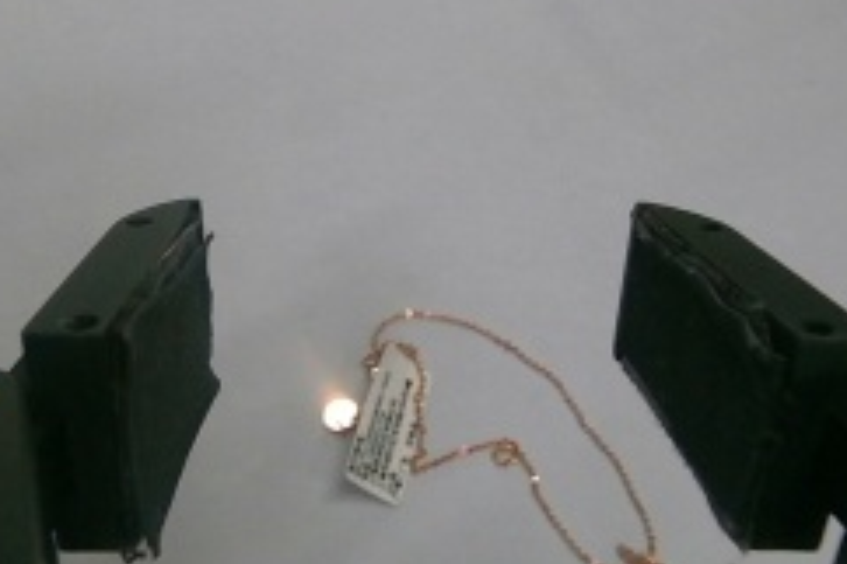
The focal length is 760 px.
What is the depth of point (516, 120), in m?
0.213
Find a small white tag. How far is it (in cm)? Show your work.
Position in the image: (379, 450)
Edges: (373, 491), (406, 355)
Apparent size = √((406 − 373)² + (491 − 355)²) = 140 px
Physical size ≈ 3.0 cm
Distance from the camera = focal length × physical size / apparent size = 760 × 3.0 / 140 = 16.3 cm
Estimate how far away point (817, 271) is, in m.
0.222
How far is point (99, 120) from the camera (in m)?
0.170
